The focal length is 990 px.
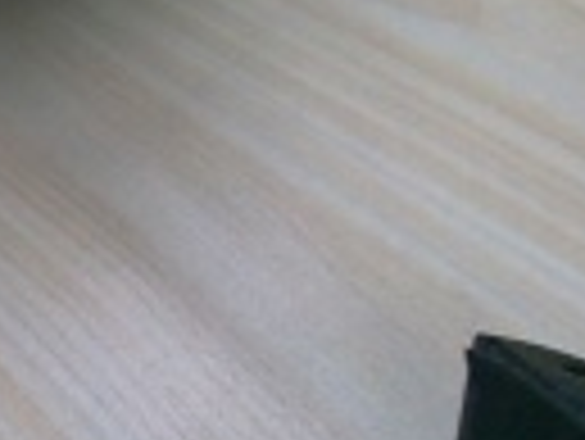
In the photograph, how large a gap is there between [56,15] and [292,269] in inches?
2.64

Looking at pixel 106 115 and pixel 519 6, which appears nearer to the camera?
pixel 106 115

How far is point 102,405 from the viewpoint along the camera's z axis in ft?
0.439

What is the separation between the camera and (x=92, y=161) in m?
0.159

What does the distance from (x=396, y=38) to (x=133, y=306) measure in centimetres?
7.0

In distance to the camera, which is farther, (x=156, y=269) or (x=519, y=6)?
(x=519, y=6)

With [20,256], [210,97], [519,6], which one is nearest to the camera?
[20,256]

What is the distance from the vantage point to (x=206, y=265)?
15.0 cm

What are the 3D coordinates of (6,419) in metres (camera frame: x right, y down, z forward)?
(-0.039, 0.027, 0.131)

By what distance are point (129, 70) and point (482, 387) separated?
0.096m

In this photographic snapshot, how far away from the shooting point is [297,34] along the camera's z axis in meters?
0.181

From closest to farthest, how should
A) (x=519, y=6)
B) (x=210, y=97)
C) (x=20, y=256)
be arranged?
(x=20, y=256) < (x=210, y=97) < (x=519, y=6)

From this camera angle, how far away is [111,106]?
0.547 ft

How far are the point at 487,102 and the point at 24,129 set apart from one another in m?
0.076

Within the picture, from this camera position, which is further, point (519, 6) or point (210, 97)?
point (519, 6)

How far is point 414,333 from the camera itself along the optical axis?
0.485ft

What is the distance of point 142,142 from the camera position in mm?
163

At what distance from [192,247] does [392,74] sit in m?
0.049

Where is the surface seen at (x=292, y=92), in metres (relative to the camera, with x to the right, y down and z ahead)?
(-0.001, -0.021, 0.173)

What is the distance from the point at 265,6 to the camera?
184 mm

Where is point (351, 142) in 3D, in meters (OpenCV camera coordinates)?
(0.008, -0.012, 0.168)

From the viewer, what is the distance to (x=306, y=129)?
0.552ft
